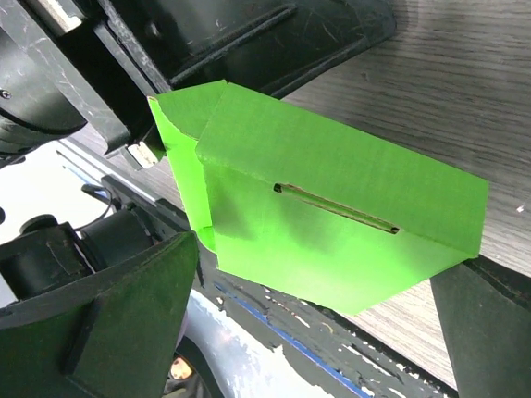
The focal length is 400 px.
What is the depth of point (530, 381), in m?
0.078
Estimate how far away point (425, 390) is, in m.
0.240
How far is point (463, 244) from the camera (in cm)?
10.6
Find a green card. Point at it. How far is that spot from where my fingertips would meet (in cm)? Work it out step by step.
Where the fingertips would meet: pixel (308, 240), depth ≈ 14.9 cm
Green card: pixel (334, 217), depth ≈ 10.8 cm
Ahead = object depth − fingertip depth = 10.8 − 14.9 = -4.1 cm
Right of the fingertips ≈ 0.8 cm
Down from the fingertips ≈ -1.1 cm
Straight-line distance = √(ahead² + right² + down²) = √((-4.1)² + 0.8² + (-1.1)²) = 4.3 cm
